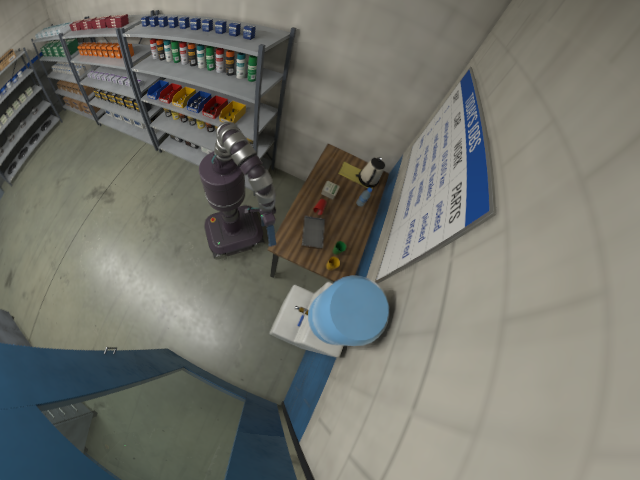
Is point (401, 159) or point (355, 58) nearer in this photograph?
point (355, 58)

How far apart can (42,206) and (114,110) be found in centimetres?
168.3

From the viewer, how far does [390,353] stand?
0.757 m

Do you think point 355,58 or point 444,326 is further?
point 355,58

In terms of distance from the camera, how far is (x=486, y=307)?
1.468 ft

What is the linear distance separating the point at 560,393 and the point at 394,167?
212.6cm

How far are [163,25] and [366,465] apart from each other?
271.0cm

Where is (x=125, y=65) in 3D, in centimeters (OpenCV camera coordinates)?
(-178.1, -159.8, 141.5)

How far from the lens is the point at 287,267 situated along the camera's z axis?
242.1 centimetres

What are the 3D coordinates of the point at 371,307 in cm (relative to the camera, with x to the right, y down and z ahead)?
(18.2, 23.8, 85.6)

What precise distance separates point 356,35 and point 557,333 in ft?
5.864

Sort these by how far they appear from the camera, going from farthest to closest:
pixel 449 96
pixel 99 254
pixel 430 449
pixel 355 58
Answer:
pixel 99 254 > pixel 355 58 > pixel 449 96 > pixel 430 449

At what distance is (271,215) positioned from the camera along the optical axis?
1.162 meters

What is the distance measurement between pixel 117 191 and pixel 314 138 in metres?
2.370

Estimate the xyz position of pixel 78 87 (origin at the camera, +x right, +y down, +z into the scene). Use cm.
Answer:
(-356.5, -225.1, 197.3)

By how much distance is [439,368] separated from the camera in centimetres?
49.4

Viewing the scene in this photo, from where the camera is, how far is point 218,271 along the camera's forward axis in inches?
88.61

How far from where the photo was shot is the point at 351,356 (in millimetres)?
1069

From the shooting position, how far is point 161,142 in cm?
263.4

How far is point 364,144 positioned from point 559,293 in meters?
2.015

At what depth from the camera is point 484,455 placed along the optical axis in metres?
0.239

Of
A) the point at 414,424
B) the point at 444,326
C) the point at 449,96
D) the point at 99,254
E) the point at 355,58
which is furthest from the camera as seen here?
the point at 99,254
